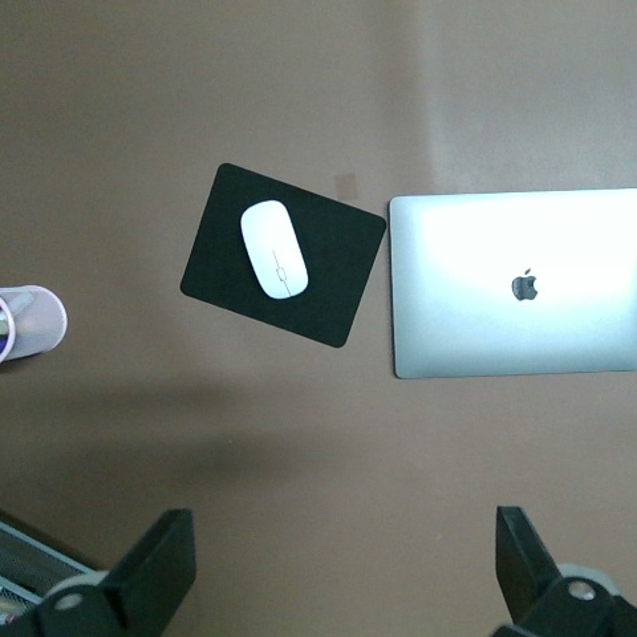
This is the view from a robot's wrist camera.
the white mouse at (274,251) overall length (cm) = 11.1
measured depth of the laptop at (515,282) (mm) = 595
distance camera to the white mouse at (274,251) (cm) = 58.3
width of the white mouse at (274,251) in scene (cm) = 5.7
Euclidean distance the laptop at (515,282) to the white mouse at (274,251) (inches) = 11.0
